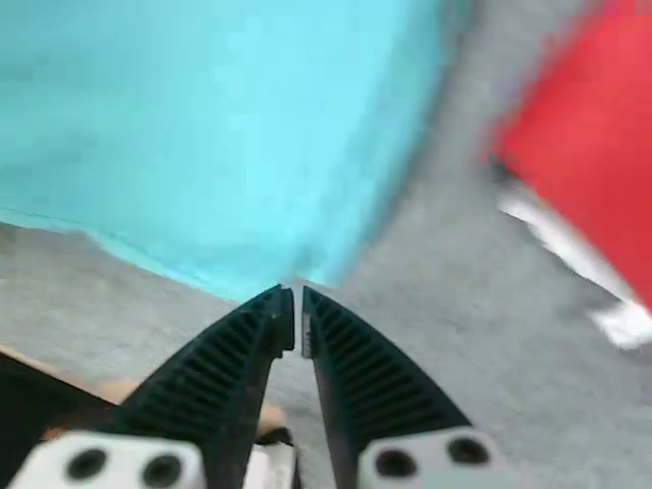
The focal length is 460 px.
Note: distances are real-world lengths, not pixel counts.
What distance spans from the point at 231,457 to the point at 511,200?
13.3cm

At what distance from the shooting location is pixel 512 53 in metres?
0.152

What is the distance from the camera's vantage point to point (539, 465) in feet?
0.898

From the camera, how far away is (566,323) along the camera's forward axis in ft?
0.695

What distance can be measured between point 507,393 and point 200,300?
6.46 inches

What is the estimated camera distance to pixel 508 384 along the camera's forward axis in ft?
0.777

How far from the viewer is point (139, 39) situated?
0.158 meters

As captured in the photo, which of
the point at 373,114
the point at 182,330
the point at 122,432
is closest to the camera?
the point at 122,432

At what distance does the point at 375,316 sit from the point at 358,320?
0.104 metres

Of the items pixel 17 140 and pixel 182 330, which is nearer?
pixel 17 140

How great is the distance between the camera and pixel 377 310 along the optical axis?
217 millimetres

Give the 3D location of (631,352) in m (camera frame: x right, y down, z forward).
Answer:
(0.147, 0.054, 0.219)

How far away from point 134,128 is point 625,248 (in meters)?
0.172

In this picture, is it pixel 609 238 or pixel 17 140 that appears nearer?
pixel 609 238

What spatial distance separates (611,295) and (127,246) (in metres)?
0.214

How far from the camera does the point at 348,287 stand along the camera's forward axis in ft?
0.693

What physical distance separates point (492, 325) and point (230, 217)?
0.130 m

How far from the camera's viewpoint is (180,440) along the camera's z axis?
0.080 meters

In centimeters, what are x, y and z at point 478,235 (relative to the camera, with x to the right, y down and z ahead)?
(6.5, -0.1, 19.0)

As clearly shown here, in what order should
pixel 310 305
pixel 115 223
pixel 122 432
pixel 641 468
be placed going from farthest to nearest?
pixel 641 468, pixel 115 223, pixel 310 305, pixel 122 432

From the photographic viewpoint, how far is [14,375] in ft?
0.853

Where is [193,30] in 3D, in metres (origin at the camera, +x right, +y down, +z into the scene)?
(-0.043, -0.070, 0.155)

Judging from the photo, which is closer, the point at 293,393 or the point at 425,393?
the point at 425,393
